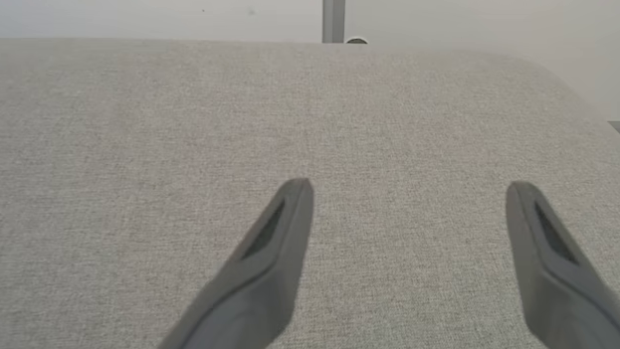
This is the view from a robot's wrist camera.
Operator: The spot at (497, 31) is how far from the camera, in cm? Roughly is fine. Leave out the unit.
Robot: 79
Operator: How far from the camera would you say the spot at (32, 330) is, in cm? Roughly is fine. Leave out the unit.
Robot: 24
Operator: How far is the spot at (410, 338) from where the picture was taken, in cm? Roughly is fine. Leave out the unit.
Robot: 23
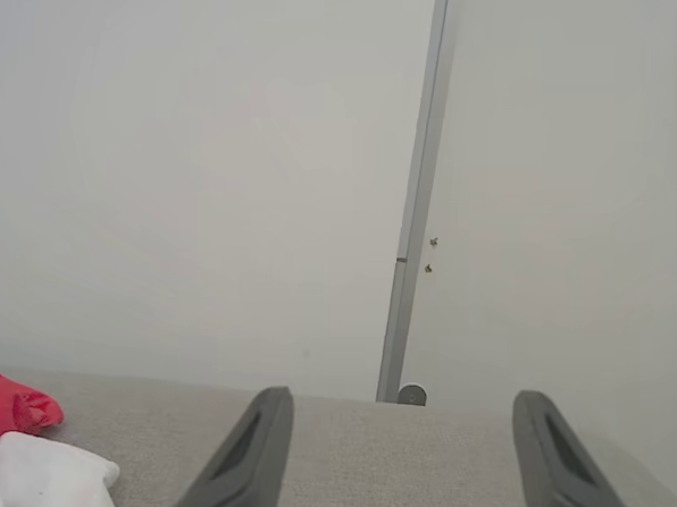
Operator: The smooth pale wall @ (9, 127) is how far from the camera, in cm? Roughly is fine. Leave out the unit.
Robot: 67
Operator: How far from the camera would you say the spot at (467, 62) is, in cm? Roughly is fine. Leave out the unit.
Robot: 69
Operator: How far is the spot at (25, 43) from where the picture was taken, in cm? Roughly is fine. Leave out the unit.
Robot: 65
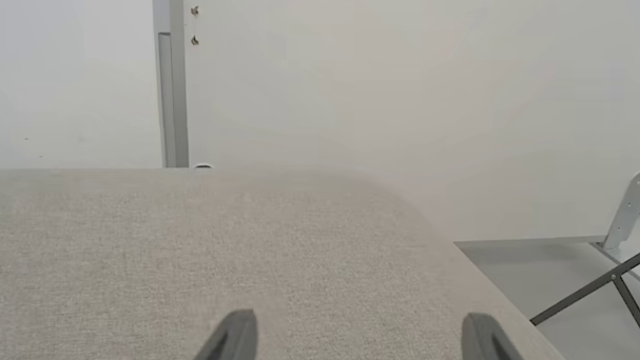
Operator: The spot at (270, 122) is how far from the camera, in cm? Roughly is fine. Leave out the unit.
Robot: 85
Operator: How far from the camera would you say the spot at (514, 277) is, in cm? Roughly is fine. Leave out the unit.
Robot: 115
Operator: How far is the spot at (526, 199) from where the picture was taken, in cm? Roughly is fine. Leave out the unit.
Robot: 104
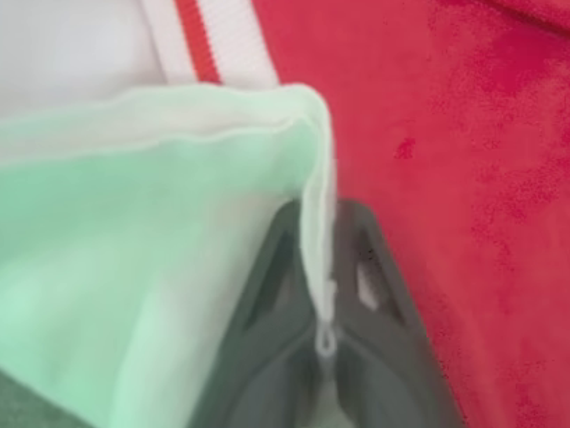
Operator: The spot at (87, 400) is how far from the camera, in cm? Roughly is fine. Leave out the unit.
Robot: 10
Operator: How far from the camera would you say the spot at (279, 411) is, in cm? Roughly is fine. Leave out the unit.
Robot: 7
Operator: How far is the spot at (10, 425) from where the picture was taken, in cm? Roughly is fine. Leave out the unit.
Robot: 11
